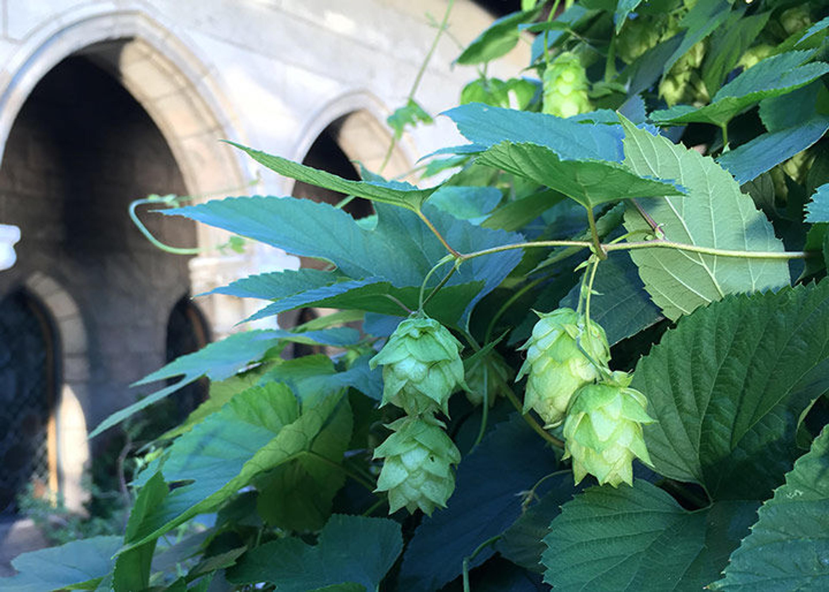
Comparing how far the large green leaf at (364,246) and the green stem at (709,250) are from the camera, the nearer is the green stem.
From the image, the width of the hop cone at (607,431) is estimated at 2.6 cm.
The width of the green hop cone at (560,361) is 2.7 cm.
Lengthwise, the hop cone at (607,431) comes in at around 3.6 cm.
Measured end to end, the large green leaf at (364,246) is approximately 14.3 cm.
